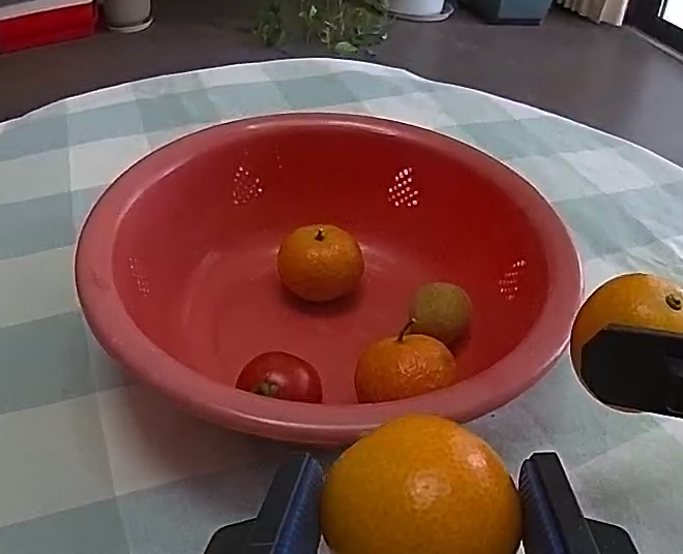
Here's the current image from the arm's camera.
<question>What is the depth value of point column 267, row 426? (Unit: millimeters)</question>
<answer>172 millimeters.</answer>
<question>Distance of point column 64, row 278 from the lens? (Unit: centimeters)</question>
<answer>29.7 centimeters.</answer>
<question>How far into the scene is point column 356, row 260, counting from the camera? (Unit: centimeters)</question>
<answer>28.2 centimeters.</answer>
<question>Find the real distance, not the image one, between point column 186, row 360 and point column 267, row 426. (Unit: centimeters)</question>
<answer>9.2 centimeters.</answer>
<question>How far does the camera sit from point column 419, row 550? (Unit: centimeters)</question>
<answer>9.8 centimeters.</answer>
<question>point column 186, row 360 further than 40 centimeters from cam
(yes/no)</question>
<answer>No.</answer>
